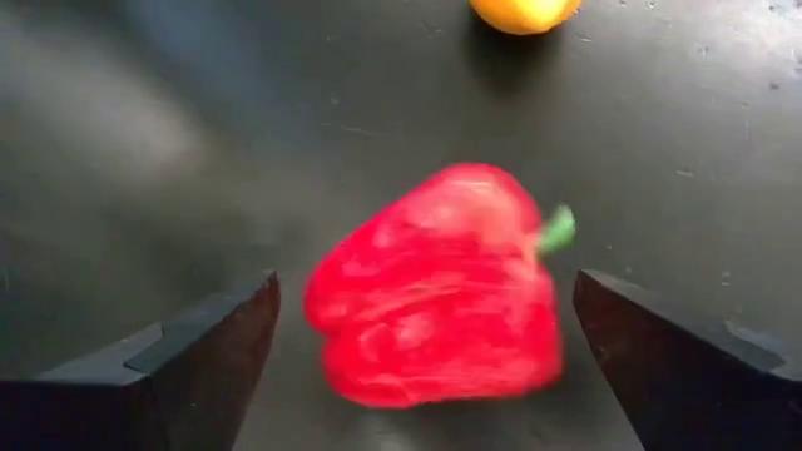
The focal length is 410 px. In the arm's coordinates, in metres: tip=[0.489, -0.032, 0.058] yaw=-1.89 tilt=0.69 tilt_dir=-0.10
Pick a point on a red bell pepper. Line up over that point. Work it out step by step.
Red bell pepper: pixel (439, 295)
Spot straight below the gripper: (440, 294)
Error right in the image: about 0.000 m
Error up in the image: about 0.000 m
Image right, in the arm's axes = (cos(yaw), sin(yaw)) = (cos(-1.89), sin(-1.89)) = (-0.314, -0.949)
Image up, in the arm's axes = (-sin(yaw), cos(yaw)) = (0.949, -0.314)
Move = error right * image right + error up * image up = 0.000 * (-0.314, -0.949) + 0.000 * (0.949, -0.314) = (0.000, 0.000) m
New position = tip + move = (0.489, -0.032) + (0.000, 0.000) = (0.489, -0.032) m
Length of the move = sqrt(0.000^2 + 0.000^2) = 0.000 m
Lined up before the move (within 0.02 m)? 0.000 < 0.02, so yes
